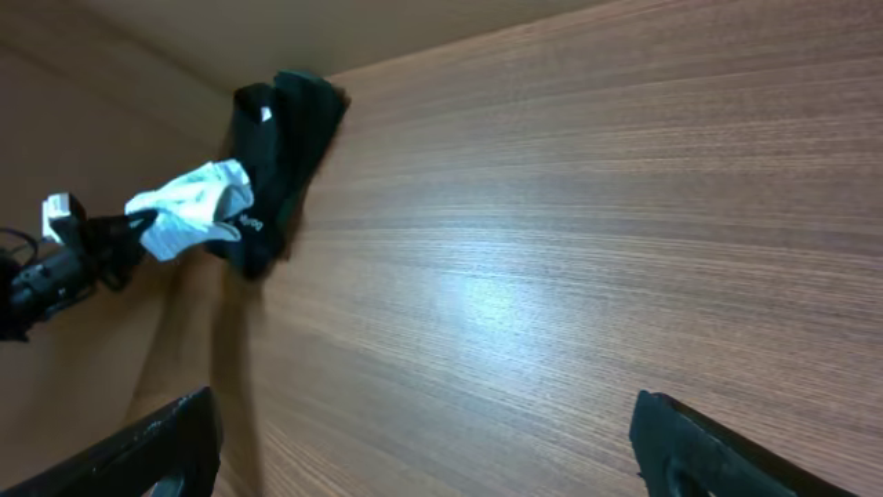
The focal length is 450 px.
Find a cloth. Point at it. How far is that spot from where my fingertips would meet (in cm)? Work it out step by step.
Where the fingertips would meet: pixel (436, 411), depth ≈ 9.5 cm
Cloth: pixel (207, 195), depth ≈ 58.4 cm
Ahead = object depth - fingertip depth = 58.4 - 9.5 = 48.9 cm
Right of the fingertips ≈ -30.1 cm
Down from the fingertips ≈ -10.2 cm
Distance = sqrt(ahead^2 + right^2 + down^2) = sqrt(48.9^2 + (-30.1)^2 + (-10.2)^2) = 58.3 cm
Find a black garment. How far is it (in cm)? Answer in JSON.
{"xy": [280, 144], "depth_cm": 62.2}
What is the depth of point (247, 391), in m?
0.588
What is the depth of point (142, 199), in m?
0.601
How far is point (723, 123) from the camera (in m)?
0.328
